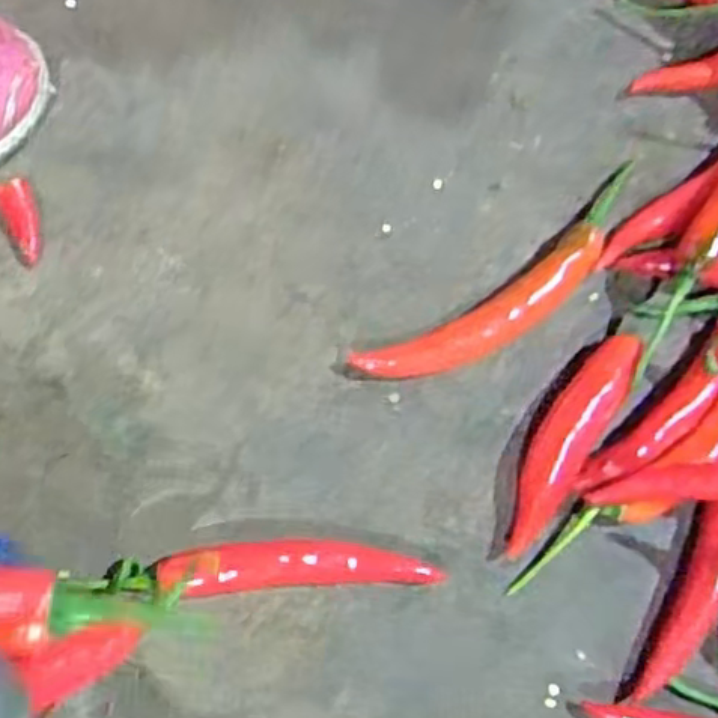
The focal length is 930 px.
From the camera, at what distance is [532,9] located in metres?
0.47

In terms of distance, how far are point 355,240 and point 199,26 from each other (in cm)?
13.3

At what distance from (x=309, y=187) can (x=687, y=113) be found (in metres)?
0.18

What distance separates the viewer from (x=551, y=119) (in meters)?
0.45

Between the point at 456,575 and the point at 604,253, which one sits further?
the point at 604,253

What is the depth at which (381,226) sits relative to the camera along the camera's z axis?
427 mm

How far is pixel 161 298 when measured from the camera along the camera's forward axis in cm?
40.6

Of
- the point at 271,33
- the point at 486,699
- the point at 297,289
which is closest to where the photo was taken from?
the point at 486,699

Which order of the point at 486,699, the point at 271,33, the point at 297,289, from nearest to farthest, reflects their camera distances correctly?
the point at 486,699 → the point at 297,289 → the point at 271,33

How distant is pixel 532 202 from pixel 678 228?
0.204ft

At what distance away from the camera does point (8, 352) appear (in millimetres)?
391

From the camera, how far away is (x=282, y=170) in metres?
0.43

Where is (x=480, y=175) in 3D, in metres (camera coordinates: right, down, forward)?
(0.054, -0.082, 0.438)

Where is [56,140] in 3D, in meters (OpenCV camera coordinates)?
(-0.140, -0.101, 0.426)

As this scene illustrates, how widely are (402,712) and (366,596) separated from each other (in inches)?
1.86

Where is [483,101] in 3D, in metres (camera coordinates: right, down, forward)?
(0.057, -0.119, 0.452)

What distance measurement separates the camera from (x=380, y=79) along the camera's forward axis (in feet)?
1.49

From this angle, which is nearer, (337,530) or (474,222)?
(337,530)

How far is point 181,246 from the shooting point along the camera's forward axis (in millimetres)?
414

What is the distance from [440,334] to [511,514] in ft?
0.27

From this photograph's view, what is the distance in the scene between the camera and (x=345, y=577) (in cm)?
36.8

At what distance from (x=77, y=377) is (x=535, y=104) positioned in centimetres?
24.6
